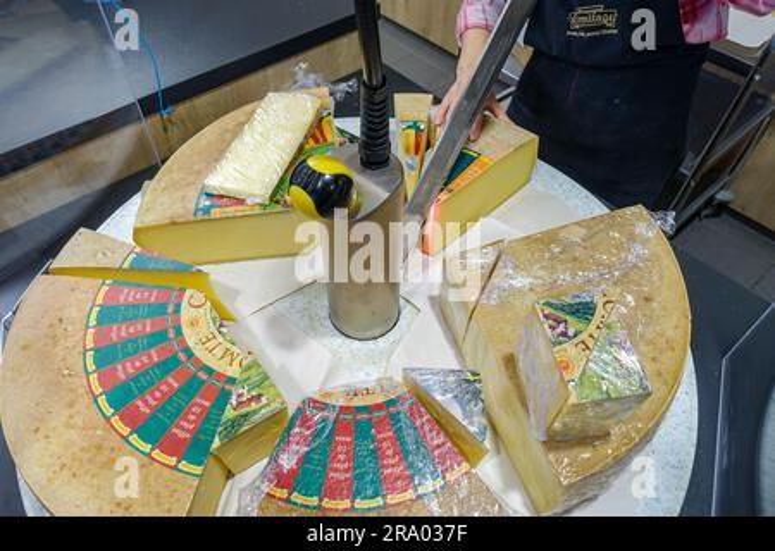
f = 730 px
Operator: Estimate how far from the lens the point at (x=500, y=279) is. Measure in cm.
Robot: About 90.6 centimetres
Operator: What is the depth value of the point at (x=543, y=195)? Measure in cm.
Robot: About 111.1 centimetres
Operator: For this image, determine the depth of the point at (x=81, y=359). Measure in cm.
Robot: About 86.9 centimetres
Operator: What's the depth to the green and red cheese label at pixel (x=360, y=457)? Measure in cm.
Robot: About 80.7 centimetres
